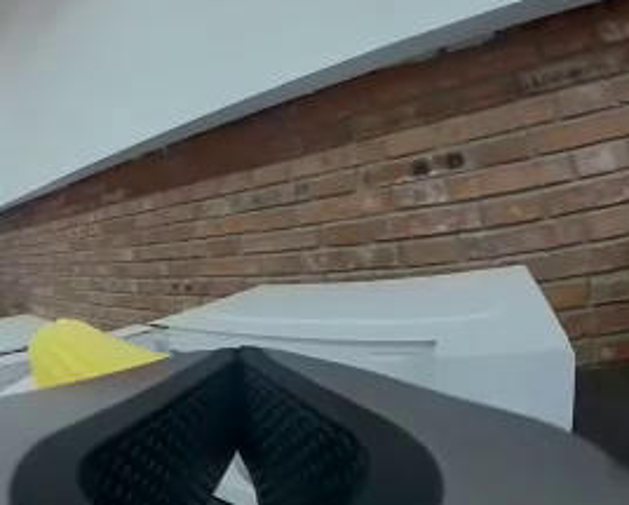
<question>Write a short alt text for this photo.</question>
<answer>A dark gripper points toward white appliance-like objects and a yellow item in front of a brick wall.</answer>
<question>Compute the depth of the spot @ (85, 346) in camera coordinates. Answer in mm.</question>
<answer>176 millimeters</answer>
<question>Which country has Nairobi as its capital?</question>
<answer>Kenya</answer>
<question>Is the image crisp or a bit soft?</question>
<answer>A bit soft and blurry</answer>
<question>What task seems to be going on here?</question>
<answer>Unclear, possibly handling laundry</answer>
